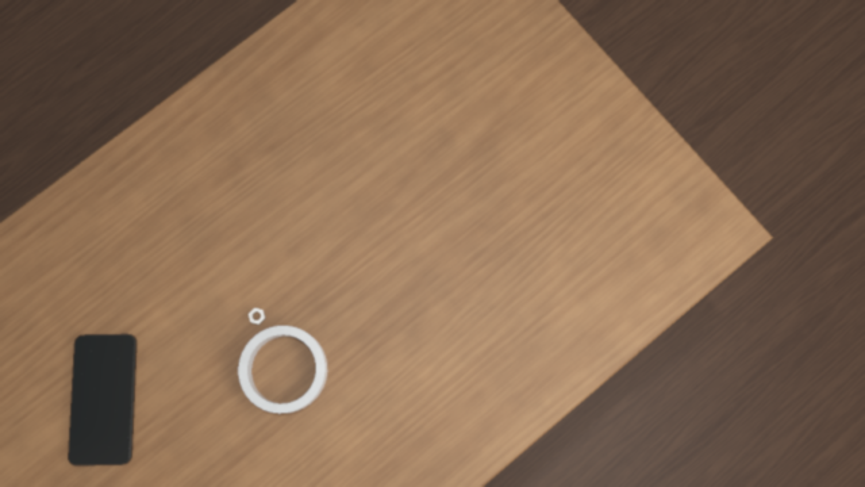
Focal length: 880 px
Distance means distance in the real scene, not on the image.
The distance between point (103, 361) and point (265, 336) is 186mm.
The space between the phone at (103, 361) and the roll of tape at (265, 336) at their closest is 120mm.
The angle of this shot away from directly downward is 10°.
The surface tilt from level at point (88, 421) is 0°.
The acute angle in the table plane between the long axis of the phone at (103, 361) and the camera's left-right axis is 89°.
